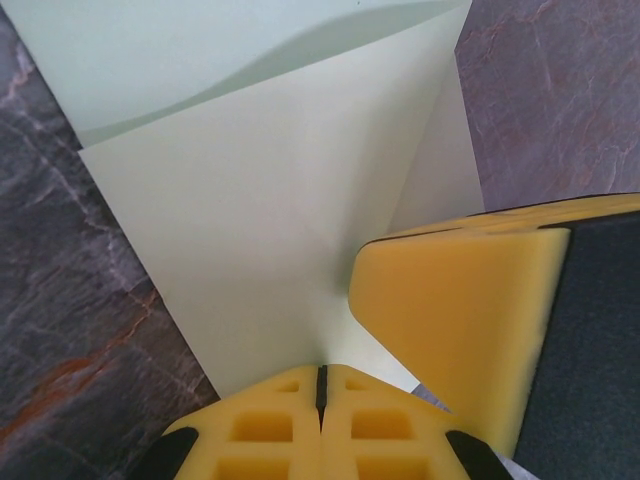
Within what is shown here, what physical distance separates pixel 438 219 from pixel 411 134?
0.027 metres

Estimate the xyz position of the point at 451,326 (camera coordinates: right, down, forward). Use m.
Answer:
(0.023, 0.014, 0.065)

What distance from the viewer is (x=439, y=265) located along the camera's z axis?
0.067 metres

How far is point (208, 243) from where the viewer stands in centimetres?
7.5

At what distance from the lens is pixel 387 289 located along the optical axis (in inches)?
2.97

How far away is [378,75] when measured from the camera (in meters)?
0.093

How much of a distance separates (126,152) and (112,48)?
16 mm

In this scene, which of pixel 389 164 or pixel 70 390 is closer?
pixel 70 390

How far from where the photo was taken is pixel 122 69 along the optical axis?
0.208ft

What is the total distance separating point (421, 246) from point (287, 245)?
29 millimetres

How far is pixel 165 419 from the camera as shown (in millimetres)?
75

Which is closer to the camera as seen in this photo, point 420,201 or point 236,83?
point 236,83

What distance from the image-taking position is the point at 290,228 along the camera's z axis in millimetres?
85

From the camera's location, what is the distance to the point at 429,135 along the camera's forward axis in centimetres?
10.7

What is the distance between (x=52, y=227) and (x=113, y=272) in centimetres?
1.2

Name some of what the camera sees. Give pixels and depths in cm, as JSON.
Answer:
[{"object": "dark grey table", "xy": [61, 300], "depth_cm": 6.3}]

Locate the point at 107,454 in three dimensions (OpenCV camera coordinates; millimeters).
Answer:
(-37, 38, 70)

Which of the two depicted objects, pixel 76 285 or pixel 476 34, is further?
pixel 476 34
